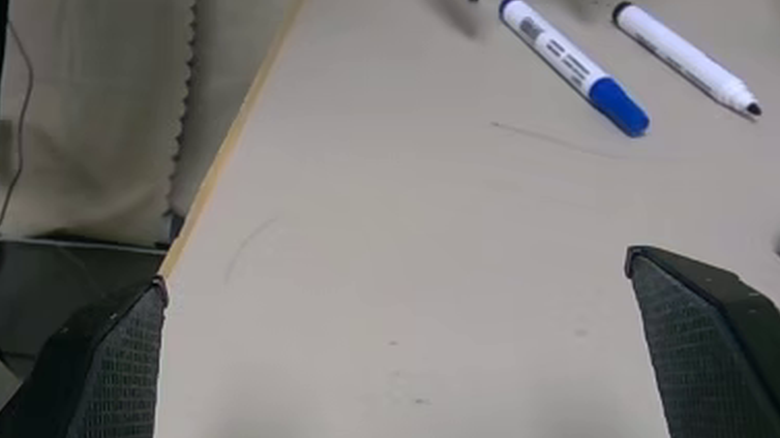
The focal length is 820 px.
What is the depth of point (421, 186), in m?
0.280
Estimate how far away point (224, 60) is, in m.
1.031
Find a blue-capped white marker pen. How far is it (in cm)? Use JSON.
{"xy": [522, 19], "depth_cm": 38.0}
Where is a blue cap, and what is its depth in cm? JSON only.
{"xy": [609, 98], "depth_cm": 32.8}
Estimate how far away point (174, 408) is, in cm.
19.7
